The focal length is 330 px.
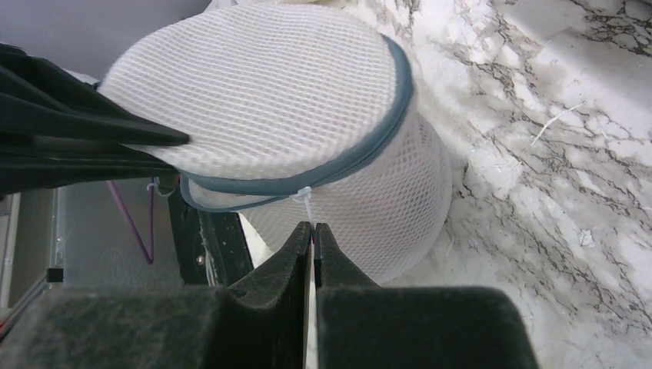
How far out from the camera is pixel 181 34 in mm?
167

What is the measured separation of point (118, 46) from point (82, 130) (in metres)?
0.66

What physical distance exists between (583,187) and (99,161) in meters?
0.27

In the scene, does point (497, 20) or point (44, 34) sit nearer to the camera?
point (497, 20)

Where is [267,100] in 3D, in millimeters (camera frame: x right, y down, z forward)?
(-27, -38, 146)

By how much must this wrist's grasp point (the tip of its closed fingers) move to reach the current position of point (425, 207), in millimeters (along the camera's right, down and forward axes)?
(64, -6, 47)

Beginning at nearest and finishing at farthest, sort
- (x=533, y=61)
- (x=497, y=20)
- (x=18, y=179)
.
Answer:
(x=18, y=179), (x=533, y=61), (x=497, y=20)

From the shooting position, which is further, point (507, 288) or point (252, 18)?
point (507, 288)

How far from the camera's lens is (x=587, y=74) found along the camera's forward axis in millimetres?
229

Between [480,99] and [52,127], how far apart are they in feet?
0.89

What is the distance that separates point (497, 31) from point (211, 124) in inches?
10.00

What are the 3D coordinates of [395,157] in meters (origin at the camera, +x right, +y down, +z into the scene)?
(0.033, -0.014, 0.162)

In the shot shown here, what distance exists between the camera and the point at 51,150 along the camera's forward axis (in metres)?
0.11

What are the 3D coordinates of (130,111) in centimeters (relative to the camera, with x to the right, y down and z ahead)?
(-8.6, -3.2, 14.3)

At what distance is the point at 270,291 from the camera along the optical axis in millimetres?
74

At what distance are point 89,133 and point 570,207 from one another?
0.870 feet

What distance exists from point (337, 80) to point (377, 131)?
0.104ft

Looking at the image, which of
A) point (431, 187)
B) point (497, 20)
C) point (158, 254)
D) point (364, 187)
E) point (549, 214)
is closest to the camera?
point (364, 187)

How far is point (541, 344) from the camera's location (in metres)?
0.21

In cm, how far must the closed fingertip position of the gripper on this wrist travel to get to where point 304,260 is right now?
4.9

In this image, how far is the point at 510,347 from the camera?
0.101 ft

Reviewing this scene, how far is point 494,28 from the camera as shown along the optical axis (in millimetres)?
275

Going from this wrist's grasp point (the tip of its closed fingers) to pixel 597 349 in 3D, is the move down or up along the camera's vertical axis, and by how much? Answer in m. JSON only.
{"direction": "down", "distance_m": 0.078}

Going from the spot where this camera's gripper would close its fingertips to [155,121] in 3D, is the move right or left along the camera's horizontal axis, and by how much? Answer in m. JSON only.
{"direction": "left", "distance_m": 0.066}

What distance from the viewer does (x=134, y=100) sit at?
146 millimetres

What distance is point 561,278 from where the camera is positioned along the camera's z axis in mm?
212

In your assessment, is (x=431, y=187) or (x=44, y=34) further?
(x=44, y=34)
